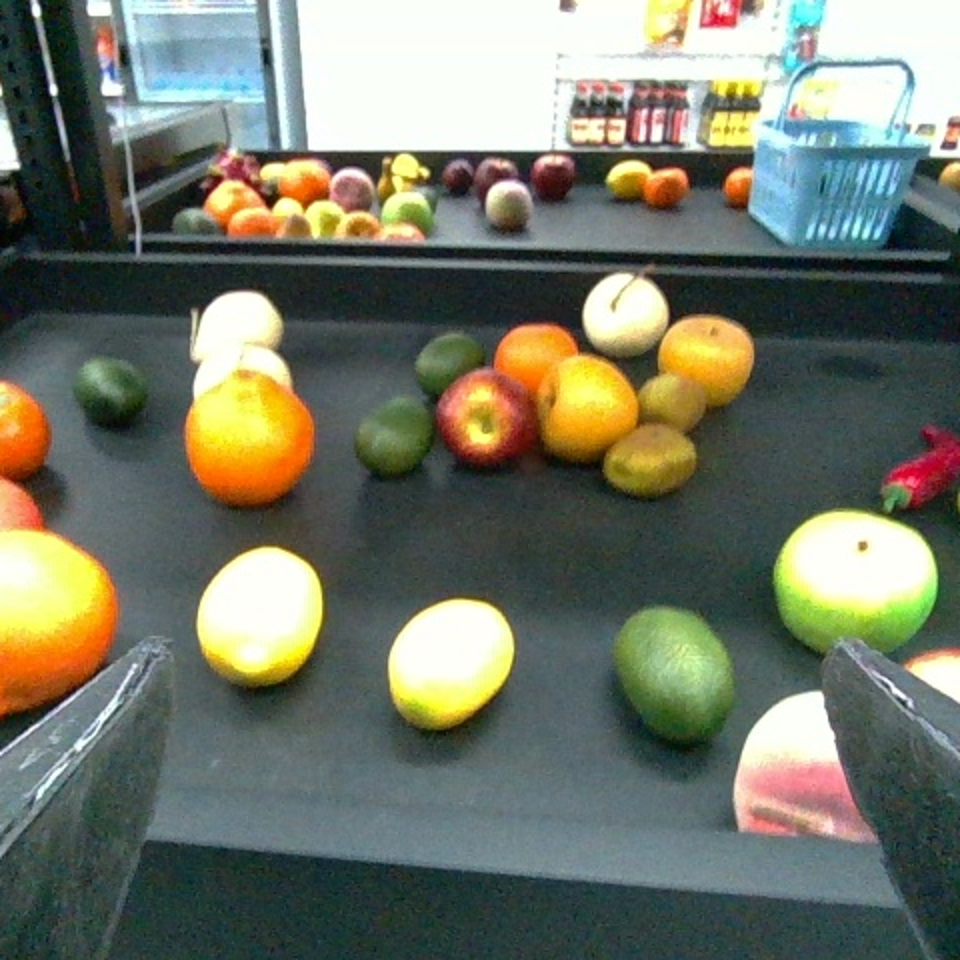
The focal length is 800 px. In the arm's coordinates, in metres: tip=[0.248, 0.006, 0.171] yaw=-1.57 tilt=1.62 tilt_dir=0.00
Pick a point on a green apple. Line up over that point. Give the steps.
Green apple: at (855, 577)
Going straight down, the gripper lands: below the picture
Error right in the picture ≈ 0.225 m
Error up in the picture ≈ 0.293 m
Picture right, in the arm's axes = (cos(yaw), sin(yaw)) = (cos(-1.57), sin(-1.57)) = (0.001, -1.000)
Picture up, in the arm's axes = (-sin(yaw), cos(yaw)) = (1.000, 0.001)
Move = error right × picture right + error up × picture up = 0.225 × (0.001, -1.000) + 0.293 × (1.000, 0.001) = (0.293, -0.225) m
Goal = tip + move = (0.248, 0.006) + (0.293, -0.225) = (0.541, -0.219) m
Distance to move = √(0.293² + (-0.225)²) = 0.369 m
Lined up before moving (within 0.02 m)? 0.369 ≥ 0.02, so no
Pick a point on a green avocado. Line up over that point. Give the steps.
Green avocado: at (677, 673)
Going straight down, the gripper lands: below the picture
Error right in the picture ≈ 0.112 m
Error up in the picture ≈ 0.237 m
Picture right, in the arm's axes = (cos(yaw), sin(yaw)) = (cos(-1.57), sin(-1.57)) = (0.001, -1.000)
Picture up, in the arm's axes = (-sin(yaw), cos(yaw)) = (1.000, 0.001)
Move = error right × picture right + error up × picture up = 0.112 × (0.001, -1.000) + 0.237 × (1.000, 0.001) = (0.237, -0.112) m
Goal = tip + move = (0.248, 0.006) + (0.237, -0.112) = (0.485, -0.106) m
Distance to move = √(0.237² + (-0.112)²) = 0.262 m
Lined up before moving (within 0.02 m)? 0.262 ≥ 0.02, so no
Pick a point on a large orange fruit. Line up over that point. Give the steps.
Large orange fruit: at (13, 619)
Going straight down, the gripper lands: below the picture
Error right in the picture ≈ -0.221 m
Error up in the picture ≈ 0.243 m
Picture right, in the arm's axes = (cos(yaw), sin(yaw)) = (cos(-1.57), sin(-1.57)) = (0.001, -1.000)
Picture up, in the arm's axes = (-sin(yaw), cos(yaw)) = (1.000, 0.001)
Move = error right × picture right + error up × picture up = -0.221 × (0.001, -1.000) + 0.243 × (1.000, 0.001) = (0.243, 0.221) m
Goal = tip + move = (0.248, 0.006) + (0.243, 0.221) = (0.491, 0.227) m
Distance to move = √(0.243² + 0.221²) = 0.328 m
Lined up before moving (within 0.02 m)? 0.328 ≥ 0.02, so no
